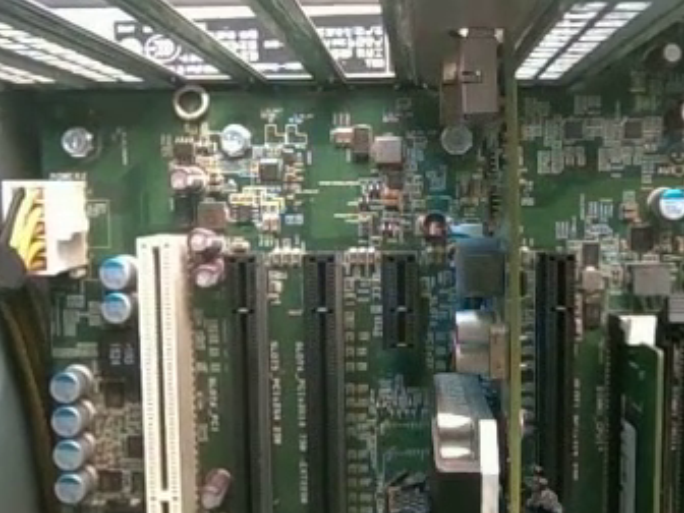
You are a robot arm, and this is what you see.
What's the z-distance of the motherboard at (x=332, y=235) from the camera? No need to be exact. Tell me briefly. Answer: Approximately 216 millimeters.
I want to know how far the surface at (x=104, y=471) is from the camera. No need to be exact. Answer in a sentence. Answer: The depth is 225 millimeters.
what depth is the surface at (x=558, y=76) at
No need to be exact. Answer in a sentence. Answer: Its depth is about 189 millimeters.
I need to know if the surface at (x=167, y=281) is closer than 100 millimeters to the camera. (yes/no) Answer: No.
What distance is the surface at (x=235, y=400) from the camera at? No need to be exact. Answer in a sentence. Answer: The surface at (x=235, y=400) sits about 220 millimeters away.
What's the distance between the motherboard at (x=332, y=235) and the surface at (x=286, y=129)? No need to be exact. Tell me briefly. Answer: About 31 millimeters apart.
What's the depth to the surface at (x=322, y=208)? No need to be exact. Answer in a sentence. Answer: It's roughly 216 millimeters from the lens.
